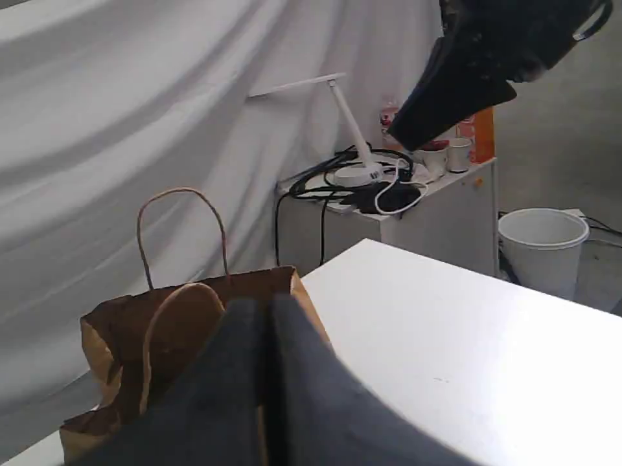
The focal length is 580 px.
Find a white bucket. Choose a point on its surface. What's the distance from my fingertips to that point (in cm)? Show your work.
Where the fingertips would meet: at (259, 340), depth ≈ 12.2 cm
White bucket: at (544, 233), depth ≈ 214.0 cm
Ahead = object depth - fingertip depth = 214.0 - 12.2 = 201.8 cm
Right of the fingertips ≈ 106.6 cm
Down from the fingertips ≈ 9.7 cm
Total distance = √(ahead² + right² + down²) = √(201.8² + 106.6² + 9.7²) = 228.4 cm
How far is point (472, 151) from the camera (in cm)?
182.2
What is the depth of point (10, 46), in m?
1.10
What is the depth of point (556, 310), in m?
0.84
